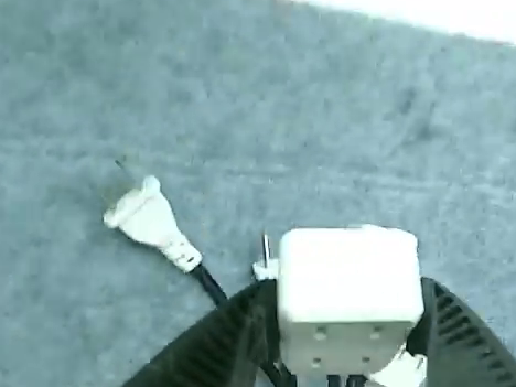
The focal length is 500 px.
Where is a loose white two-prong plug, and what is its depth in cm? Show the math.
Pixel: (146, 222)
Opposite edges: (125, 194), (188, 273)
Size in the image = sqrt((188 - 125)^2 + (273 - 194)^2) = 101 px
Physical size ≈ 4.0 cm
Distance = focal length * physical size / size in the image = 500 * 4.0 / 101 = 19.8 cm
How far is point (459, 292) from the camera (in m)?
0.25
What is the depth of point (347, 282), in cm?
11.4
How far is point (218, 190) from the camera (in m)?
0.21
